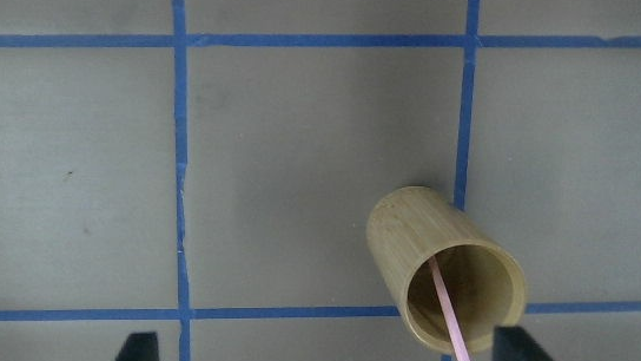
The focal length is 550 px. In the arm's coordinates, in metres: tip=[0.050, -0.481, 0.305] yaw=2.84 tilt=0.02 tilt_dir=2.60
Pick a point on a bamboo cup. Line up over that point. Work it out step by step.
Bamboo cup: pixel (414, 225)
Spot straight below the gripper: (290, 169)
Gap right in the image ≈ 0.084 m
Gap up in the image ≈ -0.029 m
Image right, in the arm's axes = (cos(yaw), sin(yaw)) = (cos(2.84), sin(2.84)) = (-0.955, 0.297)
Image up, in the arm's axes = (-sin(yaw), cos(yaw)) = (-0.297, -0.955)
Move = gap right * image right + gap up * image up = 0.084 * (-0.955, 0.297) + (-0.029) * (-0.297, -0.955) = (-0.072, 0.053) m
Goal = tip + move = (0.050, -0.481) + (-0.072, 0.053) = (-0.022, -0.428) m
Length of the move = sqrt((-0.072)^2 + 0.053^2) = 0.089 m
Already lined up (within 0.02 m)? 0.089 >= 0.02, so no
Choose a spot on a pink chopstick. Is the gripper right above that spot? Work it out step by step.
Pink chopstick: pixel (461, 352)
Spot straight below the gripper: (290, 169)
Gap right in the image ≈ 0.105 m
Gap up in the image ≈ -0.100 m
Image right, in the arm's axes = (cos(yaw), sin(yaw)) = (cos(2.84), sin(2.84)) = (-0.955, 0.297)
Image up, in the arm's axes = (-sin(yaw), cos(yaw)) = (-0.297, -0.955)
Move = gap right * image right + gap up * image up = 0.105 * (-0.955, 0.297) + (-0.100) * (-0.297, -0.955) = (-0.071, 0.127) m
Goal = tip + move = (0.050, -0.481) + (-0.071, 0.127) = (-0.021, -0.354) m
Length of the move = sqrt((-0.071)^2 + 0.127^2) = 0.145 m
Lined up (within 0.02 m)? 0.145 >= 0.02, so no
